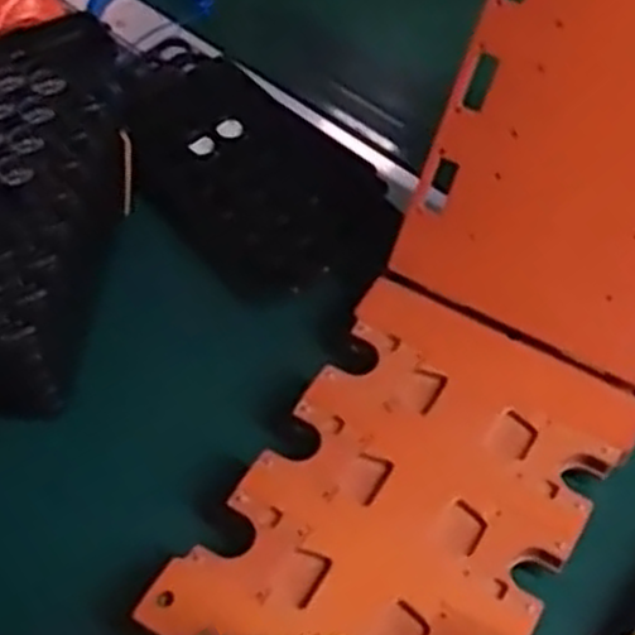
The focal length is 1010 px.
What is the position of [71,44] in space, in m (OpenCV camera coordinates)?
(-0.170, -0.189, 0.709)

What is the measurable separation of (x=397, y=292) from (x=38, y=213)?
7.89 inches

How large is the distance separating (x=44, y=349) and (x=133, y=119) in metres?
0.180

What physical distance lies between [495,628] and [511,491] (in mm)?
71

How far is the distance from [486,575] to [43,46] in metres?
0.470

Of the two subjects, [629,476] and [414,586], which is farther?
[629,476]

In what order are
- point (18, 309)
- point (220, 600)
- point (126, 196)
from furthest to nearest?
point (126, 196)
point (18, 309)
point (220, 600)

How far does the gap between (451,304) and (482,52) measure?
138mm

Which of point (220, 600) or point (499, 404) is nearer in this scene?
point (220, 600)

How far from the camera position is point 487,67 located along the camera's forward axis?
1.724 ft

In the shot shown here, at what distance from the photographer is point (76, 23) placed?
710 mm

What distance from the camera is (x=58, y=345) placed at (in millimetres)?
550

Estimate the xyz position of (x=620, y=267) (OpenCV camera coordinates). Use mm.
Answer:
(158, -26, 518)

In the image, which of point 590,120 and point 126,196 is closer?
point 590,120

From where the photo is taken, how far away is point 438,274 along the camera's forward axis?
0.557 m

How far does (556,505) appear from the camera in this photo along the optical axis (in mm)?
506

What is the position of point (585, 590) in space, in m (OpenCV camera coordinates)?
(0.135, 0.137, 0.504)

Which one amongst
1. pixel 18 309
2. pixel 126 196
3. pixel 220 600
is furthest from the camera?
pixel 126 196

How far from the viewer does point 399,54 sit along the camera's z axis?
1.140m

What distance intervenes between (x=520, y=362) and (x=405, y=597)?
0.478 ft

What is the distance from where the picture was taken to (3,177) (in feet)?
1.848

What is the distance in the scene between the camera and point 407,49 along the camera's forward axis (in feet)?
3.727

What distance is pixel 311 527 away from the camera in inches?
19.71
